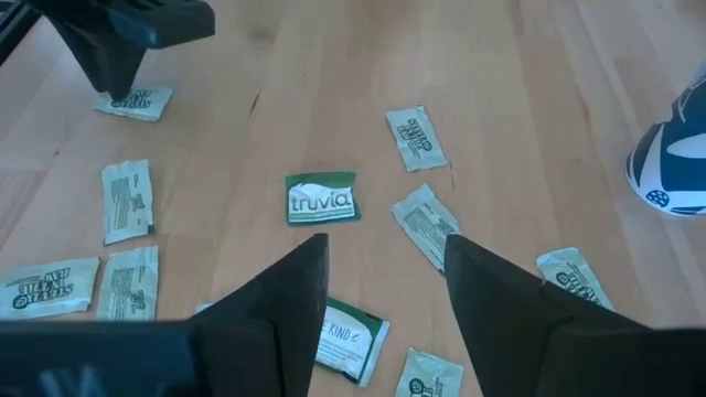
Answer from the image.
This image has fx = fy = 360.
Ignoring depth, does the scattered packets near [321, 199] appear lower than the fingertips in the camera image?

No.

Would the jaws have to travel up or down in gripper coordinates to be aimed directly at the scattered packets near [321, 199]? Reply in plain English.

For pointing at the scattered packets near [321, 199], the required vertical shift in the gripper's frame is down.

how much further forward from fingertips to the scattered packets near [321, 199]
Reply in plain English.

Along the gripper's pointing direction, the scattered packets near [321, 199] lies ahead of the fingertips by 14.4 centimeters.

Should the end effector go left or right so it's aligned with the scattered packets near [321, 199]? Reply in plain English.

The scattered packets near [321, 199] is positioned to the gripper's left.

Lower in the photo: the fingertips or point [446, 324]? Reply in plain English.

In the photo, point [446, 324] appears lower than the fingertips.

